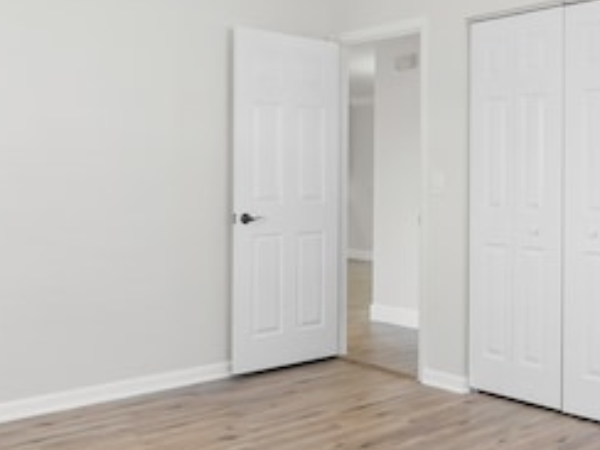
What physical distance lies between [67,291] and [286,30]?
7.13ft

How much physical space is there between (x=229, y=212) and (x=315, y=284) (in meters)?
0.78

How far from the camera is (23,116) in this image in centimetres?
416

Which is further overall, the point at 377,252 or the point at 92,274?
the point at 377,252

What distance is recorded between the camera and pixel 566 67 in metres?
3.80

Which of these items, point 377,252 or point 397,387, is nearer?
point 397,387

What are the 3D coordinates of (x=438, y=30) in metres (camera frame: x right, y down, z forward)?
(0.87, -1.20, 4.47)

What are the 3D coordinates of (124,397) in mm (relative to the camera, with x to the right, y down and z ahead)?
(-969, 968, 4509)

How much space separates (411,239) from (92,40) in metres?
3.40

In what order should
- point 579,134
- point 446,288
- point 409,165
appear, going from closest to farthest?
point 579,134 → point 446,288 → point 409,165

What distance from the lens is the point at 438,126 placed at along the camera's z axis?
14.9 feet

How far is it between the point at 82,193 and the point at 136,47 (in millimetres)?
900

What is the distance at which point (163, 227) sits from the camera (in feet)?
15.3

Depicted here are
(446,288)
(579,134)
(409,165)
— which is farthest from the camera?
(409,165)

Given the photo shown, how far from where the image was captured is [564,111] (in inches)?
150

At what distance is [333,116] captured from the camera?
519cm

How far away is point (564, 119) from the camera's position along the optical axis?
12.5 ft

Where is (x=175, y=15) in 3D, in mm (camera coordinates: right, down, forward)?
(-732, -1279, 4623)

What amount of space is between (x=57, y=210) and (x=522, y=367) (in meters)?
2.70

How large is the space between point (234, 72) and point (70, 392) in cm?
209

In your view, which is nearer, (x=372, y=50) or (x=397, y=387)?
(x=397, y=387)

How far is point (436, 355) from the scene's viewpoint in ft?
15.1

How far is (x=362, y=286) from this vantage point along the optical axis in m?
8.69
